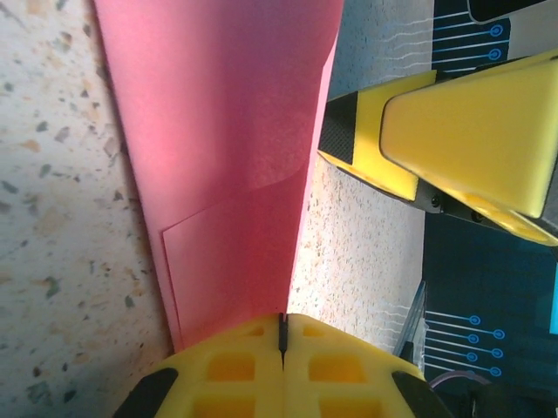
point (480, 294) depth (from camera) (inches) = 24.3
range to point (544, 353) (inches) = 22.9
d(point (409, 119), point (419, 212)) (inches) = 18.1
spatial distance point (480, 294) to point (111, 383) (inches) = 27.2
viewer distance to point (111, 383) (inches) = 2.7
